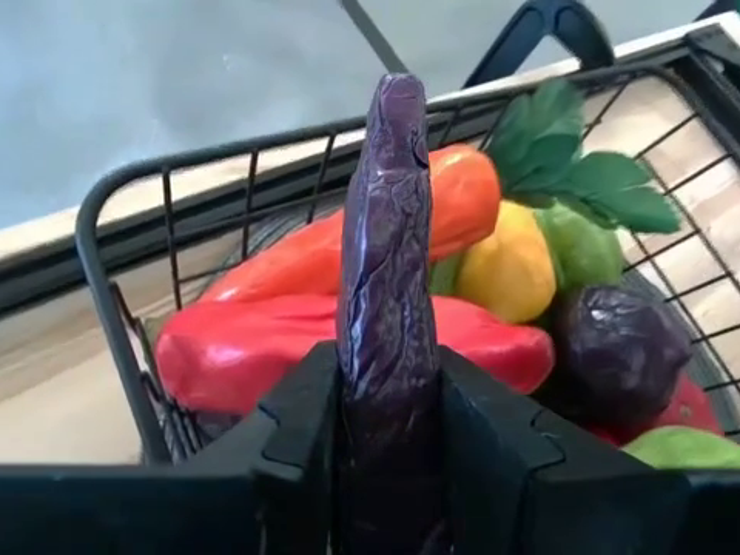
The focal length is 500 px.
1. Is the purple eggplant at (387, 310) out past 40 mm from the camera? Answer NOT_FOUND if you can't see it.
yes
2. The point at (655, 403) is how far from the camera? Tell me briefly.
The z-distance from the camera to the point at (655, 403) is 221 mm.
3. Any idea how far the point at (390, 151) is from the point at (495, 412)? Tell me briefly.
The Euclidean distance from the point at (390, 151) to the point at (495, 412) measures 54 mm.
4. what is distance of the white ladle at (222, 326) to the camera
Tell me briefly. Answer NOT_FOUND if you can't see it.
NOT_FOUND
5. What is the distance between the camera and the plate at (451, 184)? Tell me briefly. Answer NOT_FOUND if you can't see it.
NOT_FOUND
